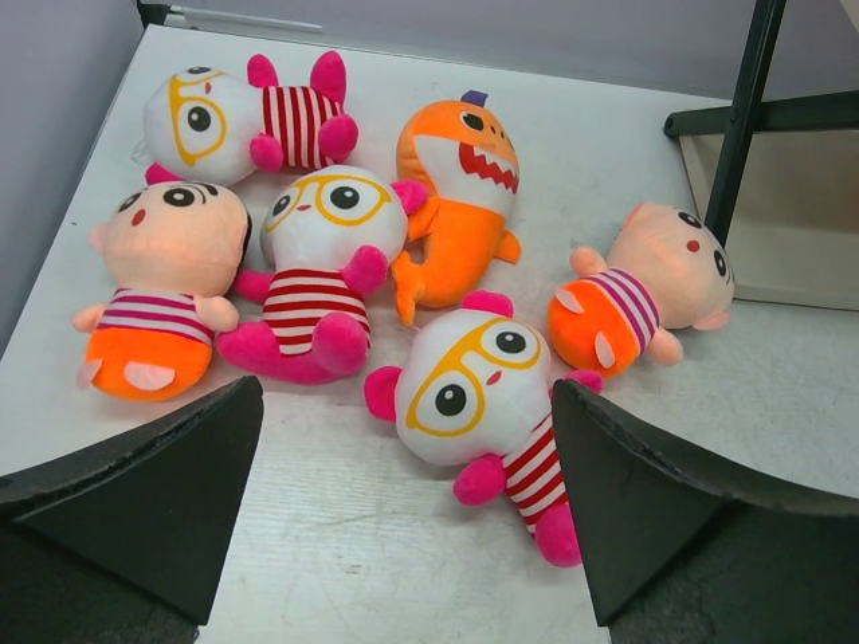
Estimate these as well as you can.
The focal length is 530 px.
If the peach-headed striped doll near [171, 244] were moved to the other side of the orange plush shark near [454, 146], which way would it travel in the picture, right or left?
a. left
b. right
b
Would the centre of the photo get closer to the peach-headed striped doll near [171, 244] if the peach-headed striped doll near [171, 244] were nudged slightly rightward?
a. no
b. yes
b
